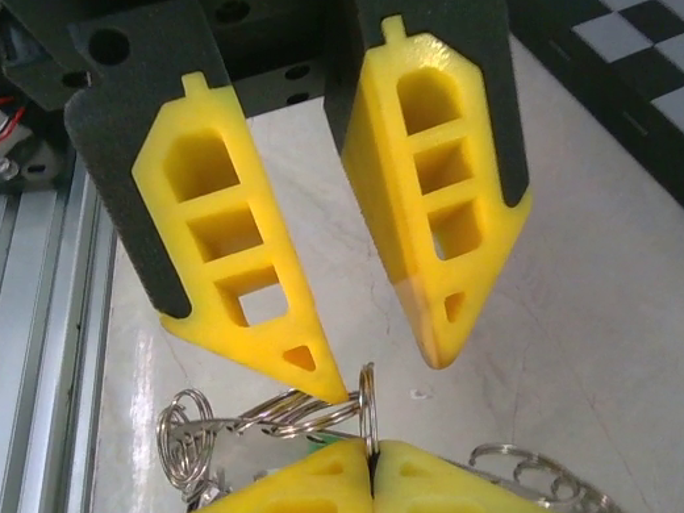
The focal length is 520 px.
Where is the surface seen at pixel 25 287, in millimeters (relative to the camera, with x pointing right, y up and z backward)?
(-181, -18, -301)

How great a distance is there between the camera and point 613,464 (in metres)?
0.247

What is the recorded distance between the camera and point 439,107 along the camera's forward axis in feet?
0.321

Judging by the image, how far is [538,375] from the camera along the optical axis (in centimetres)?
27.1

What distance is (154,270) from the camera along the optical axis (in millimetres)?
87

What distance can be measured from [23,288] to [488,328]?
10.46 inches

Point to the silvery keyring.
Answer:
(367,408)

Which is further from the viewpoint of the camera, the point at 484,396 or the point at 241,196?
the point at 484,396

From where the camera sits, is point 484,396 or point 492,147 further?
point 484,396

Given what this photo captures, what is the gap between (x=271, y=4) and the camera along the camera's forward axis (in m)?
0.099

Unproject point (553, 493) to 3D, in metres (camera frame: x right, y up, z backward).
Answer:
(0.102, -0.114, -0.239)

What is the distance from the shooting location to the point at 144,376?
0.895 feet

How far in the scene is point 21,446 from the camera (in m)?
0.256

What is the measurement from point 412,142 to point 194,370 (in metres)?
0.219

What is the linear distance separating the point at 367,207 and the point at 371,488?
0.070m

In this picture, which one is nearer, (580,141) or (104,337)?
(104,337)

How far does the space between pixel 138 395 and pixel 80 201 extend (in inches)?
5.37

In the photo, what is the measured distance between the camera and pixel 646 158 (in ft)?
1.107
